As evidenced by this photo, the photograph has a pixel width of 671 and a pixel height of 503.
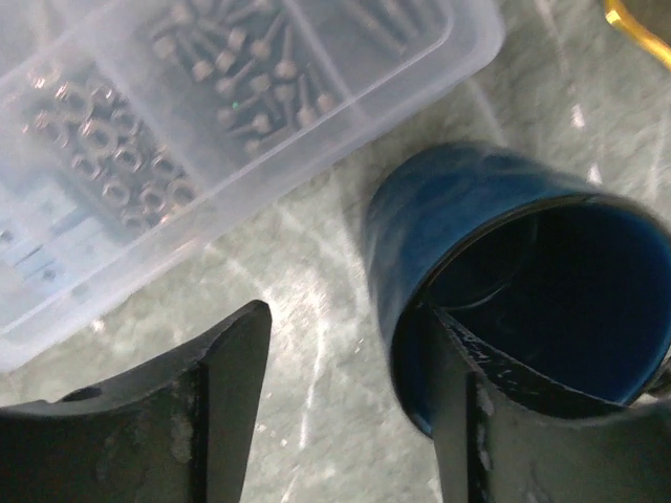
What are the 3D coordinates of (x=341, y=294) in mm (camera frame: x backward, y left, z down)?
(-210, -3, 20)

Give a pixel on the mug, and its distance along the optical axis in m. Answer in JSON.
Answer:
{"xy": [463, 220], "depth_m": 0.112}

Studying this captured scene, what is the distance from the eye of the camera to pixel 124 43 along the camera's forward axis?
0.507 feet

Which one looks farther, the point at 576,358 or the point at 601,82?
the point at 601,82

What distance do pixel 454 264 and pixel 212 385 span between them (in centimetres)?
13.7

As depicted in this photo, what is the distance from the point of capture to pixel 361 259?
20.3 cm

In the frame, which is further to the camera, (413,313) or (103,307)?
(103,307)

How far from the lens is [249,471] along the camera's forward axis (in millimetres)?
252

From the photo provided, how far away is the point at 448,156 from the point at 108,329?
6.46 inches

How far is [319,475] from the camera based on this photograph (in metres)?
0.26

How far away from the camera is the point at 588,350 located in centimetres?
15.4

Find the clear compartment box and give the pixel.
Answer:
(127,126)

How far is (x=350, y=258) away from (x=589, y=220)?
3.81 inches

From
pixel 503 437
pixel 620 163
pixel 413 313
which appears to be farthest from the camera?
pixel 620 163

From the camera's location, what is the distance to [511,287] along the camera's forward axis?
200 millimetres

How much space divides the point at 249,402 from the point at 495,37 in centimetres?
12.8

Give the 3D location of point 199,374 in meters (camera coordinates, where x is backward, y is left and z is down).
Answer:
(-0.087, 0.026, 0.023)

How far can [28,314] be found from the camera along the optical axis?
0.533 feet

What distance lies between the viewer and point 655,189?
0.20 meters
